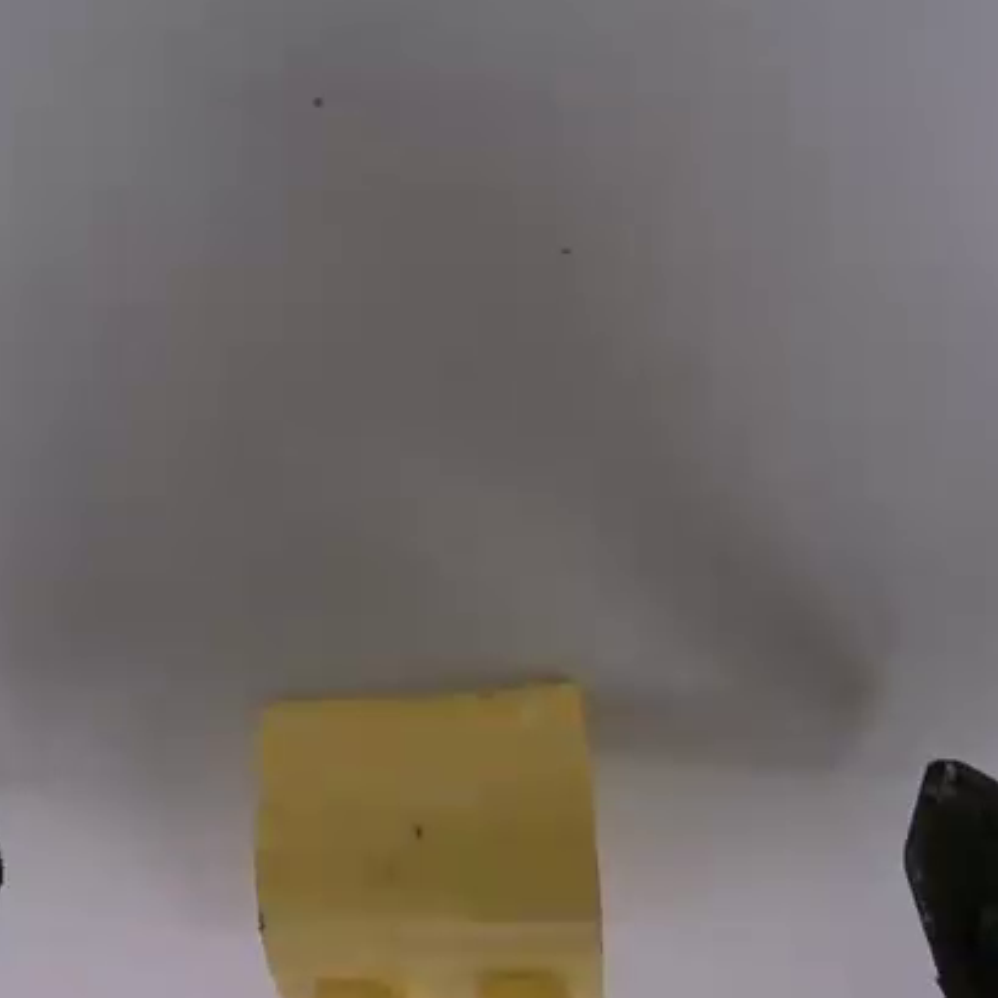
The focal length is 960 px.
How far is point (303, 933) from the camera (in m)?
0.088
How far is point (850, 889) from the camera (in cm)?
11.6
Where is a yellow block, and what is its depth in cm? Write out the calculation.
Pixel: (425, 835)
Edge pixels: (256, 873), (596, 864)
Apparent size = sqrt((596 - 256)^2 + (873 - 864)^2) = 340 px
Actual size: about 3.1 cm
Distance from the camera = focal length * actual size / apparent size = 960 * 3.1 / 340 = 8.8 cm
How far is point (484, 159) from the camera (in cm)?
6.5
